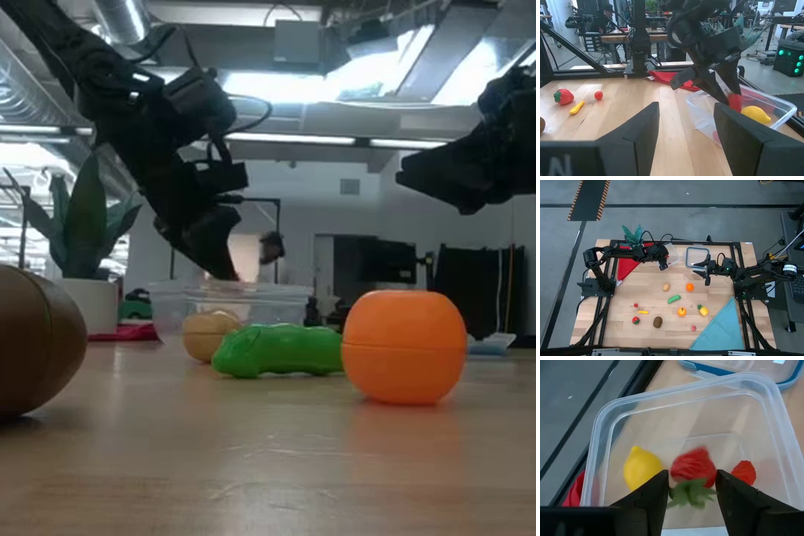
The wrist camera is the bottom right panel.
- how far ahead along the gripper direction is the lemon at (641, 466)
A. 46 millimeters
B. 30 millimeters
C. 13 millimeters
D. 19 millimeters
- A.
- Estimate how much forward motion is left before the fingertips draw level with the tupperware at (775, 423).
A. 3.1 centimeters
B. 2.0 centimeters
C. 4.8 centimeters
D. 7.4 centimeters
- B.
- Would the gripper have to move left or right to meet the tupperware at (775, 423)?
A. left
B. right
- B.
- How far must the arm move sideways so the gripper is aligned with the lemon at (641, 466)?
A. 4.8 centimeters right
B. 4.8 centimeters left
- B.
